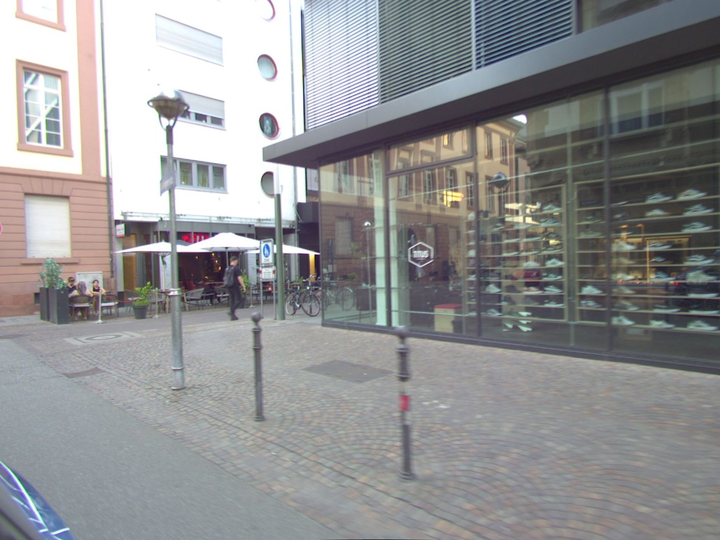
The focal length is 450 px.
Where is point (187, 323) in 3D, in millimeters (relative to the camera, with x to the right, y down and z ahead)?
(-4968, 1498, 13265)

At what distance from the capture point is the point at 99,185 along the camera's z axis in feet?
57.0

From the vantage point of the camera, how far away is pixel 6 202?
50.8ft

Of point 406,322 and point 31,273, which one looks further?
point 31,273

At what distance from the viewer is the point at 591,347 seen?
607cm

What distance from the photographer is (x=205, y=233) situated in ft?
66.5

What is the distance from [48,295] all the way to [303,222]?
1129cm

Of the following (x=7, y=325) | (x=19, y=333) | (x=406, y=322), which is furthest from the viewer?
(x=7, y=325)

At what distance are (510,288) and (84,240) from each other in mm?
15632

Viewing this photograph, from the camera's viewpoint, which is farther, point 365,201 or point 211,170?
point 365,201

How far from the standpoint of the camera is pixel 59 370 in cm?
746

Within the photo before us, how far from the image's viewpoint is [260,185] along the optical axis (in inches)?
873

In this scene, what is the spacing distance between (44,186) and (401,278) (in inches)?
553

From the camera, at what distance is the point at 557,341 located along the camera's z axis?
6604 mm

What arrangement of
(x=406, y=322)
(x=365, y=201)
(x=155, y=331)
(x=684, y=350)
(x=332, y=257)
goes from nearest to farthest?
1. (x=684, y=350)
2. (x=406, y=322)
3. (x=155, y=331)
4. (x=332, y=257)
5. (x=365, y=201)

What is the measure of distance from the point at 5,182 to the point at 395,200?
1402 centimetres

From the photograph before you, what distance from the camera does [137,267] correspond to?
64.0ft

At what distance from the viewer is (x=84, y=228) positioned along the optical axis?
1702 centimetres

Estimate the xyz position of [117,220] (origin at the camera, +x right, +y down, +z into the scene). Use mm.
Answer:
(-9335, -1850, 17782)

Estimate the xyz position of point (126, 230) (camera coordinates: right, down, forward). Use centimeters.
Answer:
(-861, -142, 1704)

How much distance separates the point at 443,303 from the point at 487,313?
189cm

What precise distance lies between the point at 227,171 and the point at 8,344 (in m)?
12.6

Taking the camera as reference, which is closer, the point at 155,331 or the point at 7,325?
the point at 155,331
